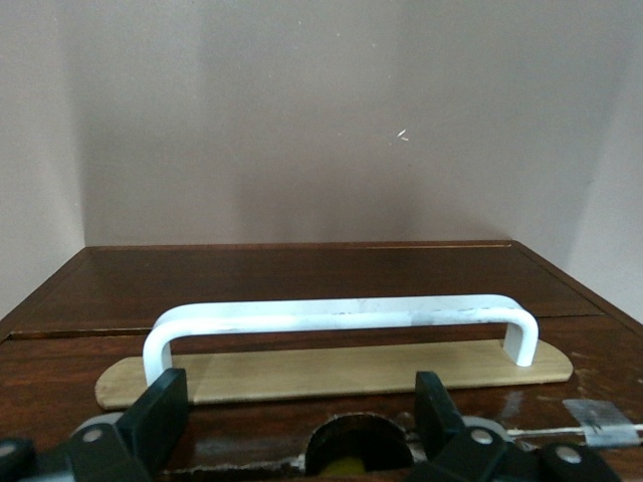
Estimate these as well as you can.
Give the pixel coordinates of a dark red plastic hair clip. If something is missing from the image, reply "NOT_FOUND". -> NOT_FOUND
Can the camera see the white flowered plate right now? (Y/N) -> N
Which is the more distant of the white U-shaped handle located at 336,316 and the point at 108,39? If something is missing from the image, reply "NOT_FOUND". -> point at 108,39
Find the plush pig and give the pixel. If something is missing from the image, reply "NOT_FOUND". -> NOT_FOUND
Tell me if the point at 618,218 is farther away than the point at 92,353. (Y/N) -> Y
